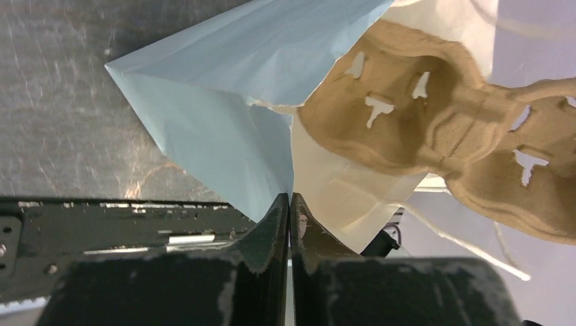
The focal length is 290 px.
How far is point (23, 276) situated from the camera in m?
0.307

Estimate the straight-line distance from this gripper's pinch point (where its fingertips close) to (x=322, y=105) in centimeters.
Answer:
9.8

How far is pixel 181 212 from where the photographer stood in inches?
15.92

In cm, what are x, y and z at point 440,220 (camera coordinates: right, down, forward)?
(39.1, 14.9, 77.1)

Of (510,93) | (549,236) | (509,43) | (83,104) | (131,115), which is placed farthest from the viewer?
(509,43)

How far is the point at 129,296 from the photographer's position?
3.1cm

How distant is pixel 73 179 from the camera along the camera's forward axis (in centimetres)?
31.2

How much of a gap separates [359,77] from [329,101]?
1.08 inches

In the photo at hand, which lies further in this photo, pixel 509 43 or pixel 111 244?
pixel 509 43

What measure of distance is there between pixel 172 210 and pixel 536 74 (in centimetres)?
80.2

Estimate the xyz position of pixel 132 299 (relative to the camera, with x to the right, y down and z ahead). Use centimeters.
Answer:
(-1.7, 1.4, 3.0)

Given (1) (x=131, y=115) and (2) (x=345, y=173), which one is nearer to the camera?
(2) (x=345, y=173)

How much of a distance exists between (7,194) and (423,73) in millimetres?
382

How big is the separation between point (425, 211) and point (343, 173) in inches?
26.82

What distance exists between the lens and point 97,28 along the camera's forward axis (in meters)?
0.283

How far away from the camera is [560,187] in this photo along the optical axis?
187mm

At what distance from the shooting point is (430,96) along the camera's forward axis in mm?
185

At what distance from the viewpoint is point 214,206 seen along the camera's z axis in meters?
0.436

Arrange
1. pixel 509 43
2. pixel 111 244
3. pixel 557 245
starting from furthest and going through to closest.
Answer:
pixel 509 43 > pixel 557 245 > pixel 111 244

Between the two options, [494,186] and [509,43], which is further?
[509,43]

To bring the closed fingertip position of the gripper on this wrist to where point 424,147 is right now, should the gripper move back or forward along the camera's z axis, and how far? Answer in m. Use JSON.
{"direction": "forward", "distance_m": 0.041}

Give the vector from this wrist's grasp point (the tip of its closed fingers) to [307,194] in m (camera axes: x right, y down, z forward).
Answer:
(0.012, 0.003, 0.057)

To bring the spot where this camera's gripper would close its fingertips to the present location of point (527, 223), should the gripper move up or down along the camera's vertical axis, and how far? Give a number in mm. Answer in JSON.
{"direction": "down", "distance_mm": 20}

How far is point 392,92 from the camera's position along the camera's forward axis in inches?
8.18

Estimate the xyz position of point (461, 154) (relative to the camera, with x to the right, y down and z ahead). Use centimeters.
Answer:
(10.4, -0.6, 17.9)

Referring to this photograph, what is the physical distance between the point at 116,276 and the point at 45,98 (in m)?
0.334

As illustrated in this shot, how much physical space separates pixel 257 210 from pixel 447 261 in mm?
158
